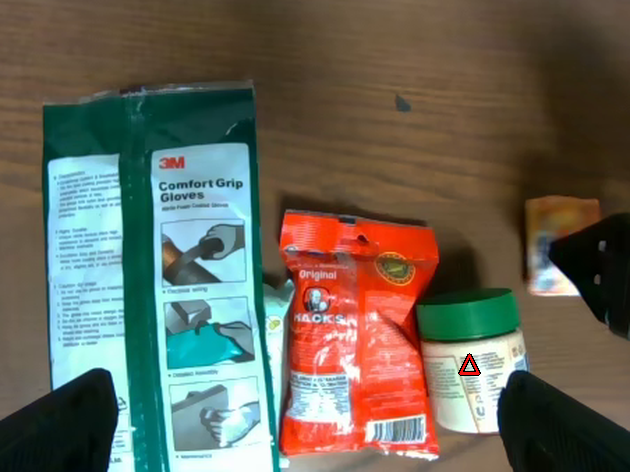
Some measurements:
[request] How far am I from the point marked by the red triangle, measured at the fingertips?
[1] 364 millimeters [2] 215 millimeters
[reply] 2
